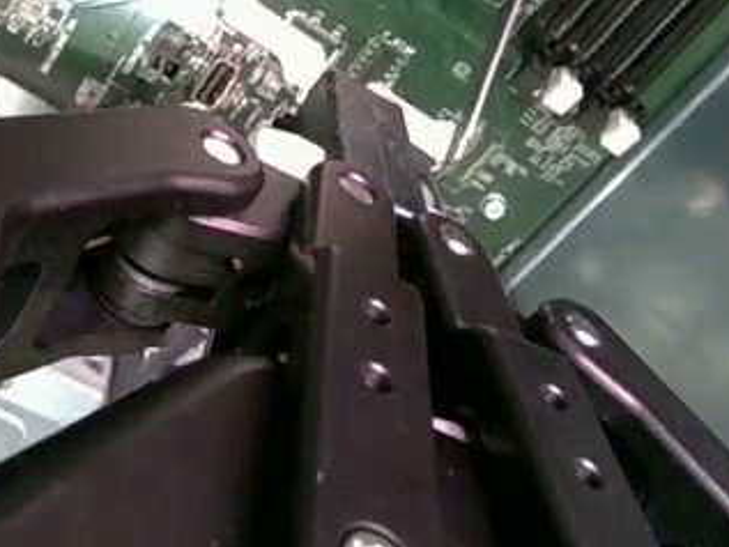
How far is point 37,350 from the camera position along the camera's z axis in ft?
0.33

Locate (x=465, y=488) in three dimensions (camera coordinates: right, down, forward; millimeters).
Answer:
(10, 21, 93)

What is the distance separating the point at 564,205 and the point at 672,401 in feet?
0.49

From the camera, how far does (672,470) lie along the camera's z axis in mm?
113

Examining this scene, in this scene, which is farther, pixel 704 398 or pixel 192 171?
pixel 704 398

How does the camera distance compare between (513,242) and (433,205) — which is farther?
(513,242)

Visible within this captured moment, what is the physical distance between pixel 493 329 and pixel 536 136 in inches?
6.11

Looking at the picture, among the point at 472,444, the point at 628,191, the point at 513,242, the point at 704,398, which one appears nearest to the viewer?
the point at 472,444

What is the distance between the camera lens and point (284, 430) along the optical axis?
82 mm

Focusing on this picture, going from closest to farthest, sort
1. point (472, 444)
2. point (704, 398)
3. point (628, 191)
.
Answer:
point (472, 444)
point (704, 398)
point (628, 191)

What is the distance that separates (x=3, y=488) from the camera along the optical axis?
6.6 centimetres

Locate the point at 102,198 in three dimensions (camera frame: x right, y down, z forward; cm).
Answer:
(-2.8, -0.8, 9.6)

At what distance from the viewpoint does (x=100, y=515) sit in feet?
0.22

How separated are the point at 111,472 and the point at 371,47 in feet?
0.59

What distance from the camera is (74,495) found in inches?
2.69

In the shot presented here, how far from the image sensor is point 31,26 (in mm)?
223

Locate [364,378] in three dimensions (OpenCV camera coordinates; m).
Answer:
(0.000, 0.010, 0.088)

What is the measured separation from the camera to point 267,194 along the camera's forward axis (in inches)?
4.93

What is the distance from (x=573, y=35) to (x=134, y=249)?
0.16 meters

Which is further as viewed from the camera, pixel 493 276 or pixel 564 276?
pixel 564 276

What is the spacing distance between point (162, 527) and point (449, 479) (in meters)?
0.03

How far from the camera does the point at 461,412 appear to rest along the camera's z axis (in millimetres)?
106
